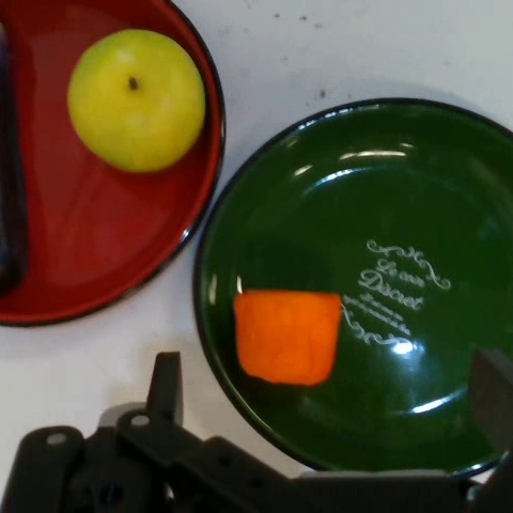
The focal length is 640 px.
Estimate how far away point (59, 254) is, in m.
0.438
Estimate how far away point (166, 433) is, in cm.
12.5
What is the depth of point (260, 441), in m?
0.396
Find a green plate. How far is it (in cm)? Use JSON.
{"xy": [460, 214], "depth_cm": 40.1}
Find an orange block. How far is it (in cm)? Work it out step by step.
Pixel: (288, 337)
Opposite edges: (235, 335), (337, 340)
Span in the image = √((337 − 235)² + (340 − 335)²) = 102 px
Real span ≈ 5.6 cm
Distance from the camera = focal length × real span ÷ span in the image = 640 × 5.6 ÷ 102 = 35.1 cm
